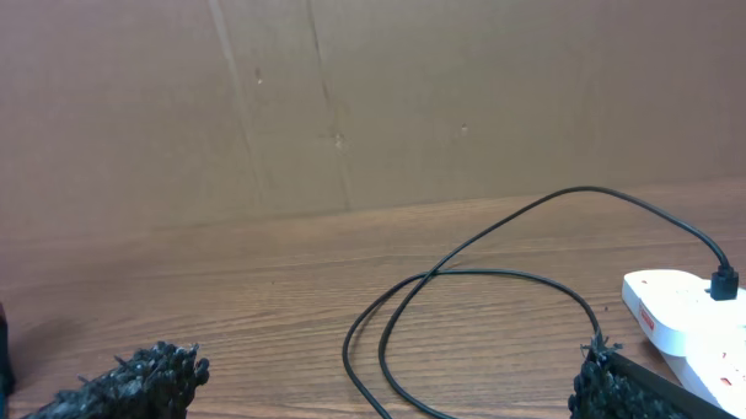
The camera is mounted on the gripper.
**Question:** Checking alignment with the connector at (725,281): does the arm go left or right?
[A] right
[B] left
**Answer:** [A] right

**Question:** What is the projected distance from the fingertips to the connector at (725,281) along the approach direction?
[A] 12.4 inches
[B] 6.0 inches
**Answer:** [B] 6.0 inches

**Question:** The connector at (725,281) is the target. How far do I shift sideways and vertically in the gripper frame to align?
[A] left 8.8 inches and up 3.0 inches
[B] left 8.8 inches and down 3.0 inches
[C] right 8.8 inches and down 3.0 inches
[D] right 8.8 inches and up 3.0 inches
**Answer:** [C] right 8.8 inches and down 3.0 inches

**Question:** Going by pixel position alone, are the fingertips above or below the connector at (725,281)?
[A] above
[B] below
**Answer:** [B] below

